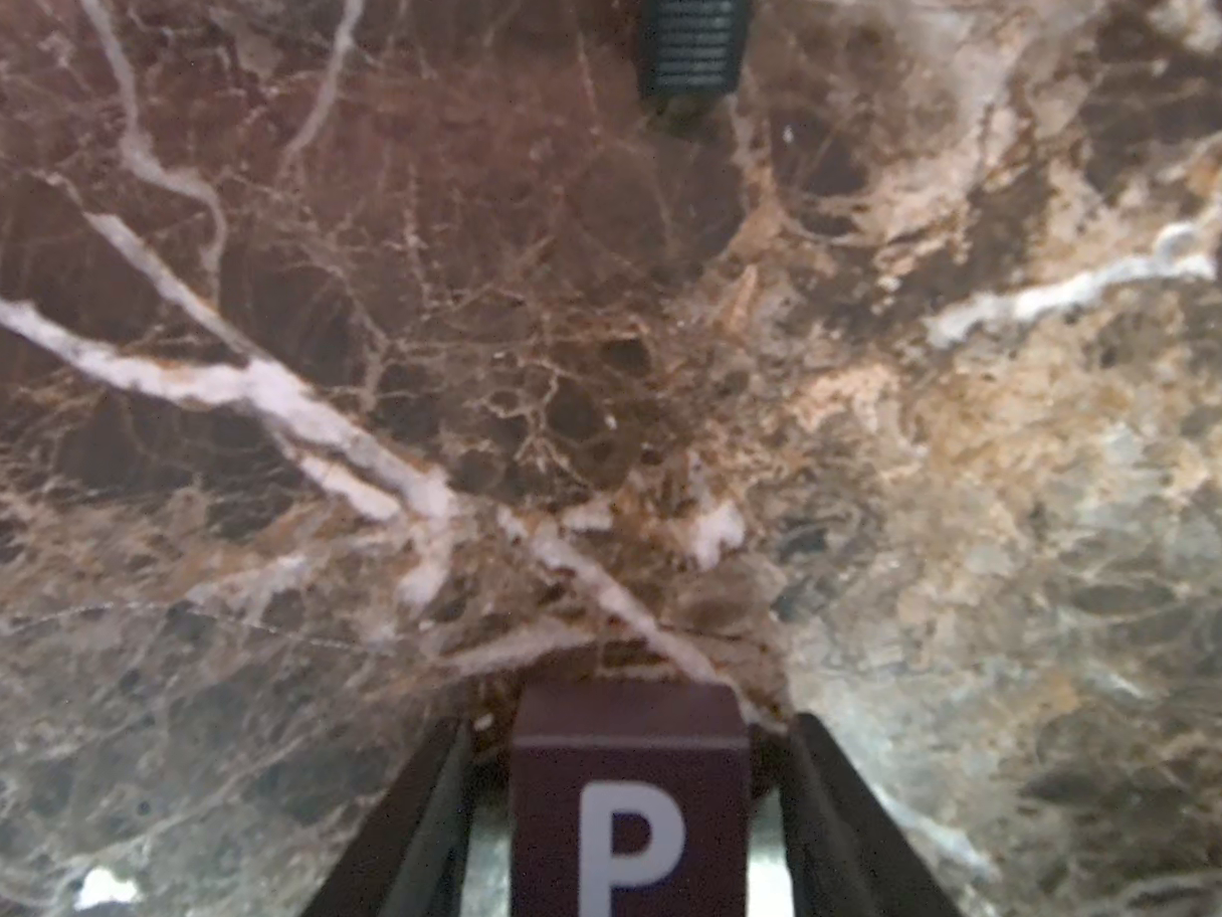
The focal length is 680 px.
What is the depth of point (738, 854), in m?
0.084
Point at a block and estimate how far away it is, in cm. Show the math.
Location: (624, 756)
Edge pixels: (514, 828), (747, 828)
Apparent size = 747 - 514 = 233 px
True size: about 2.9 cm
Distance from the camera = focal length * true size / apparent size = 680 * 2.9 / 233 = 8.5 cm
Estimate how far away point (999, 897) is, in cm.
9.9
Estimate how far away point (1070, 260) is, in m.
0.097
